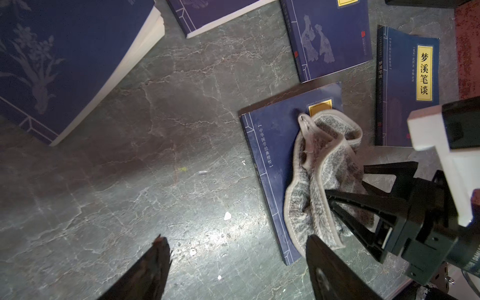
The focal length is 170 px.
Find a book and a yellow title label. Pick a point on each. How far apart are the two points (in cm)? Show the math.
Book: pixel (407, 53), depth ≈ 29.7 cm
Yellow title label: pixel (424, 50), depth ≈ 30.5 cm
Difference across the image ≈ 4.0 cm
Depth difference = 30.5 − 29.7 = 0.8 cm
Straight-line distance = √(difference across the image² + depth difference²) = √(4.0² + 0.8²) = 4.1 cm
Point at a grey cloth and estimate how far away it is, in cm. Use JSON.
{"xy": [327, 167], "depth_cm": 20.7}
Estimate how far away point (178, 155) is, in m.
0.171
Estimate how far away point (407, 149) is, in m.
0.323
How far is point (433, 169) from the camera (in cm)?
35.9
